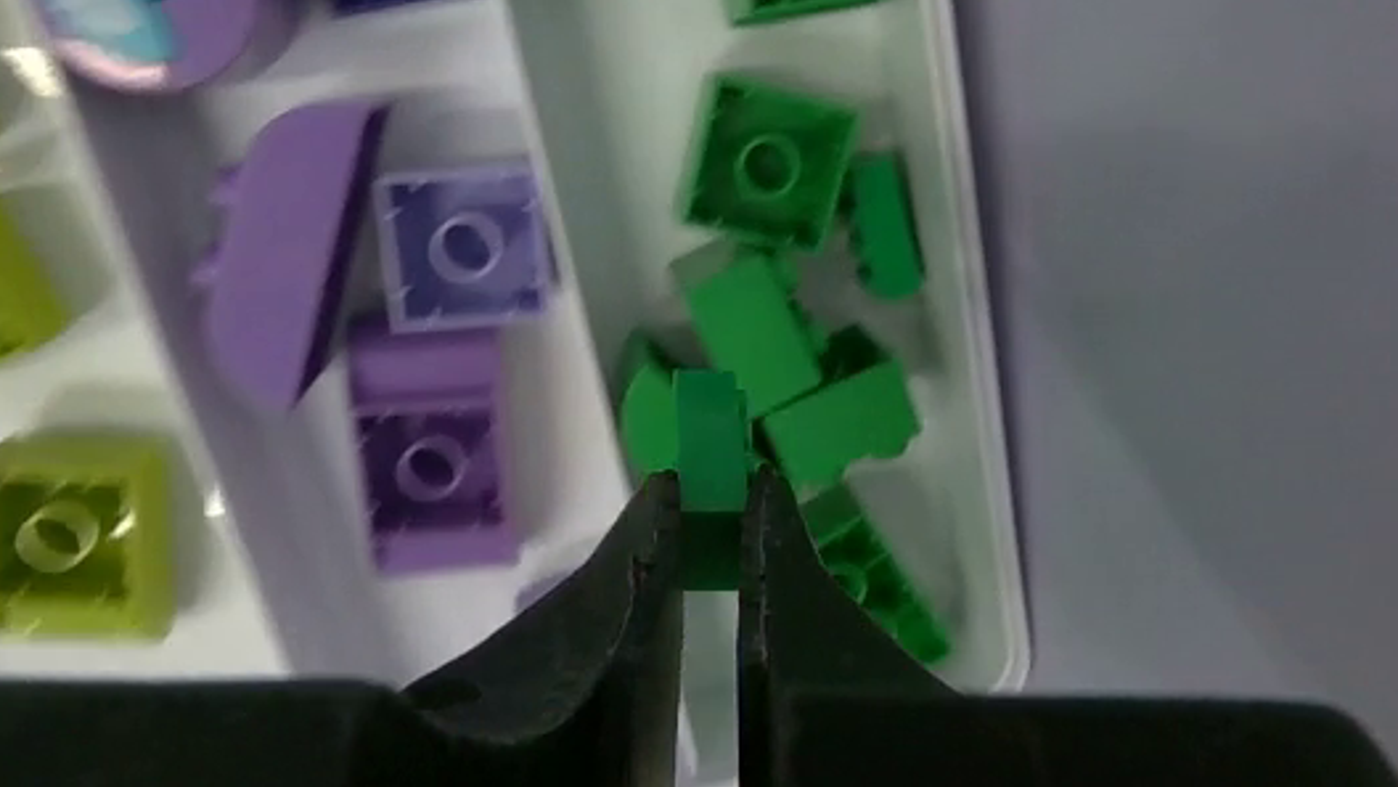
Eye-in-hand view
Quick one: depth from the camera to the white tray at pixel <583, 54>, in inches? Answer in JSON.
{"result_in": 8.9}

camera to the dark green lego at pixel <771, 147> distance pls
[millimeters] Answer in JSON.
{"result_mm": 220}

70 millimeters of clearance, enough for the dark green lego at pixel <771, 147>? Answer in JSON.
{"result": true}

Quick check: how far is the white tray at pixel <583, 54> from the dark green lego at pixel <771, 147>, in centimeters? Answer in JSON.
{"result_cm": 4.6}

